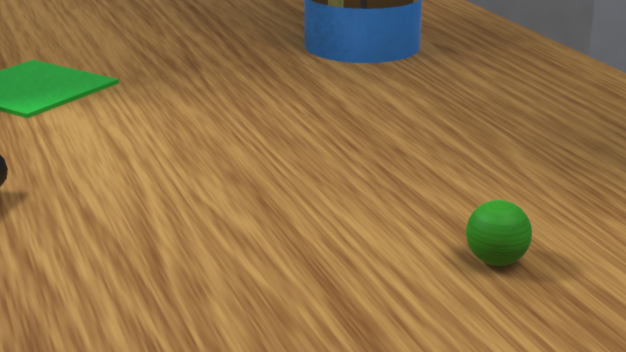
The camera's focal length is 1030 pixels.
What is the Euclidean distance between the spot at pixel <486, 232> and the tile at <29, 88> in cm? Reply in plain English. Just about 35.6cm.
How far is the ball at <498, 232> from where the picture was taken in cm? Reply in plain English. That's 44.3cm.
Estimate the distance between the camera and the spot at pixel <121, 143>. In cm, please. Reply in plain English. Maybe 59.5cm.
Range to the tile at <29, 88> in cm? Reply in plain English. 67.5cm from the camera.
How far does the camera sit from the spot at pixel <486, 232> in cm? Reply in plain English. Estimated at 44.4cm.
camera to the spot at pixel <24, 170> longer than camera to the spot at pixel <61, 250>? yes
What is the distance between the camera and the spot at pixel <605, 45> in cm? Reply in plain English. I'd estimate 244.9cm.
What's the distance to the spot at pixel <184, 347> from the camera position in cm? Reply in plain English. Its depth is about 40.1cm.
